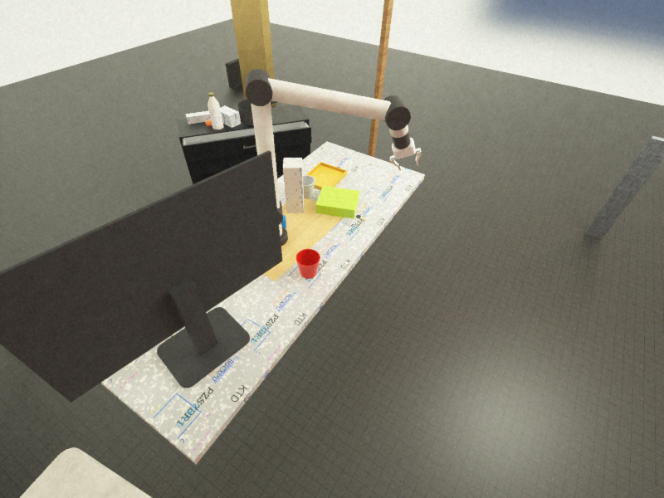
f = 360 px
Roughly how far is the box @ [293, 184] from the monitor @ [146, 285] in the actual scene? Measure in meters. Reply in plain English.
Roughly 0.72 m.
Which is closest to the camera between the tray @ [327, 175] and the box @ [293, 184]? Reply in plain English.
The box, by the look of it.
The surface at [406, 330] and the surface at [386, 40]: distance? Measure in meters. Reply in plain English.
Estimated: 1.92 m.
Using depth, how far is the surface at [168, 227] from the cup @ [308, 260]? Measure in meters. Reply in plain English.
Estimated: 0.57 m.
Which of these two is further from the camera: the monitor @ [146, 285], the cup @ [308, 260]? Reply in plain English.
The cup is further away.
